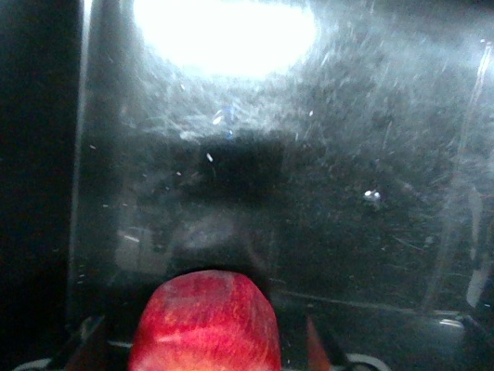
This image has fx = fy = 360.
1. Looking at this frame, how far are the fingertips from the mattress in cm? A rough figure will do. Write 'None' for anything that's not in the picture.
None
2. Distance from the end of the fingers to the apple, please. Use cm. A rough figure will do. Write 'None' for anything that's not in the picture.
about 3 cm
